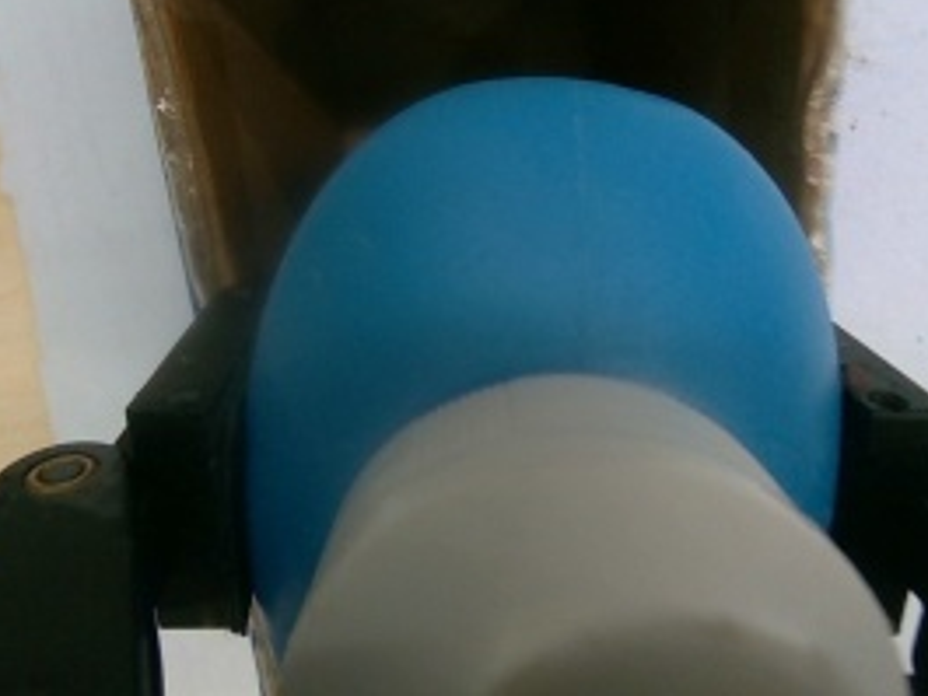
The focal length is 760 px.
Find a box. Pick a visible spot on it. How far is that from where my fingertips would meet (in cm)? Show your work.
Where the fingertips would meet: at (489, 327), depth ≈ 11.4 cm
Box: at (435, 12), depth ≈ 26.9 cm
Ahead = object depth - fingertip depth = 26.9 - 11.4 = 15.5 cm
Right of the fingertips ≈ -0.6 cm
Down from the fingertips ≈ -10.2 cm
Total distance = sqrt(ahead^2 + right^2 + down^2) = sqrt(15.5^2 + (-0.6)^2 + (-10.2)^2) = 18.6 cm
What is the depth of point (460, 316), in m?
0.070
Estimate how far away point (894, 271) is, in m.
0.282
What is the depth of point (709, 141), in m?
0.082
